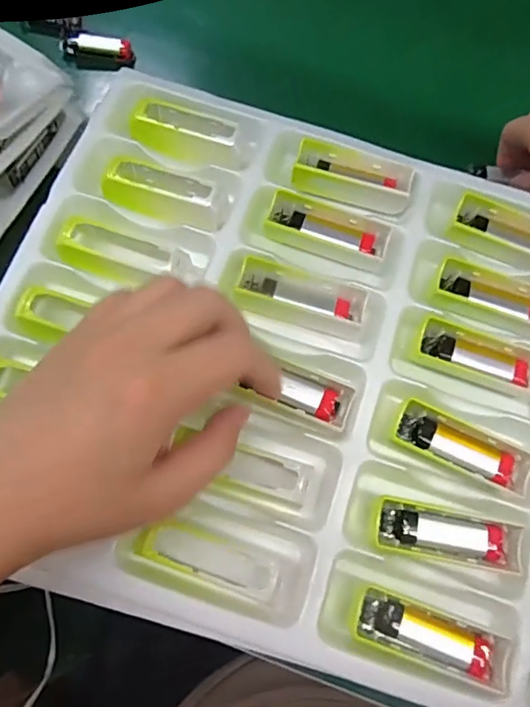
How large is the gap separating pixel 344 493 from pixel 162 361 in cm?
13.4

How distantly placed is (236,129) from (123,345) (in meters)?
0.206

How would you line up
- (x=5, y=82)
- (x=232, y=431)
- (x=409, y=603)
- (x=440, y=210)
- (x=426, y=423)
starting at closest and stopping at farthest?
(x=232, y=431) → (x=409, y=603) → (x=426, y=423) → (x=440, y=210) → (x=5, y=82)

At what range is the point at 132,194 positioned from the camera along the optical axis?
1.114 ft

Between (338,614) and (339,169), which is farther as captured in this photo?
(339,169)

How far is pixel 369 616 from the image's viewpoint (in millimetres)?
274

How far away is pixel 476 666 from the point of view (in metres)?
0.263

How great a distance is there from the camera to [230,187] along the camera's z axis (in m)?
0.339

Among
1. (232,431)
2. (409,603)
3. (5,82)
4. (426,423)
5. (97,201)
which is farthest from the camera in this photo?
(5,82)

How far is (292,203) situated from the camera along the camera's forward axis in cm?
33.4

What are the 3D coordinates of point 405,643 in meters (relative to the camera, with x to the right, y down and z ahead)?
(0.072, 0.148, 0.262)

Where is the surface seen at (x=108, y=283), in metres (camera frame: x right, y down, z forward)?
(-0.100, -0.045, 0.328)

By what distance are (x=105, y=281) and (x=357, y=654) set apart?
257 millimetres

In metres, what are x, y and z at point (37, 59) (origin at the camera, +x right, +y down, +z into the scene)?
(-0.188, -0.243, 0.424)

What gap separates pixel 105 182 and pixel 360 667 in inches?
12.48

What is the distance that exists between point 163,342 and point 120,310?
2.8 centimetres

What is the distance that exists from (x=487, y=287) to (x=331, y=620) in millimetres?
222

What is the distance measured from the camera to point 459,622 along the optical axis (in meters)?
0.268

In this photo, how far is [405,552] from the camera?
0.891 ft

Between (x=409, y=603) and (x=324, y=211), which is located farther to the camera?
(x=324, y=211)

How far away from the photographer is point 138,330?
212 mm

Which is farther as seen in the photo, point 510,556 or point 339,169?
point 339,169

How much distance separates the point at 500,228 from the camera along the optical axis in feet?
1.125
